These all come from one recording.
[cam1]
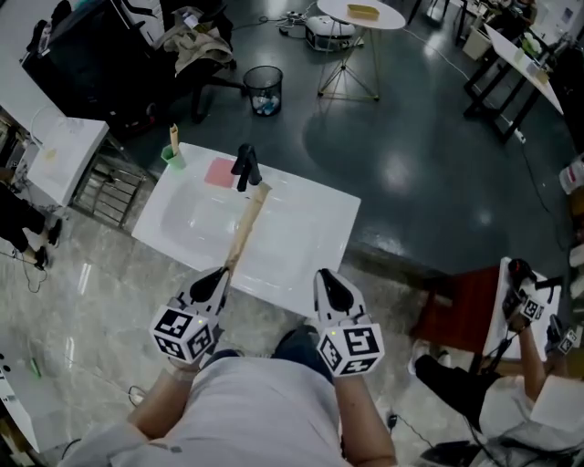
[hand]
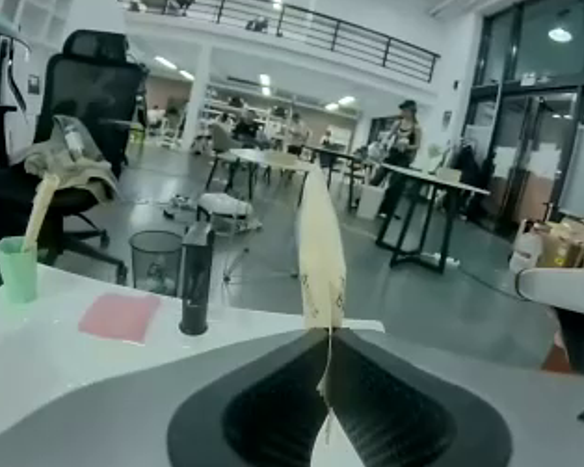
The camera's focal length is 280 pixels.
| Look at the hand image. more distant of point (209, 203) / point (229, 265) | point (209, 203) |
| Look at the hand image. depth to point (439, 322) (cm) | 155 |
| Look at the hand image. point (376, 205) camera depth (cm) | 362 |
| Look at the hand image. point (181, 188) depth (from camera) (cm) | 321 |
